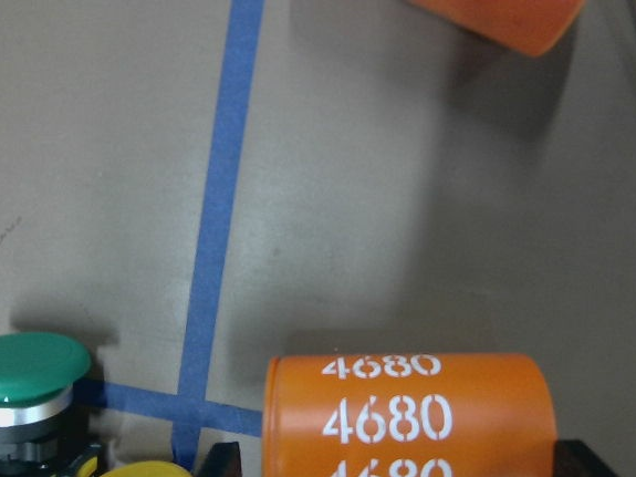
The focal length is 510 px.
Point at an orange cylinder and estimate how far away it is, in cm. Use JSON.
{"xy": [377, 434], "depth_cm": 13.5}
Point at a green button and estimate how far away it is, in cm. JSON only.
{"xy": [38, 364], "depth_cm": 15.6}
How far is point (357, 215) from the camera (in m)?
0.173
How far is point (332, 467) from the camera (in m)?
0.134
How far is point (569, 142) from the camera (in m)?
0.169
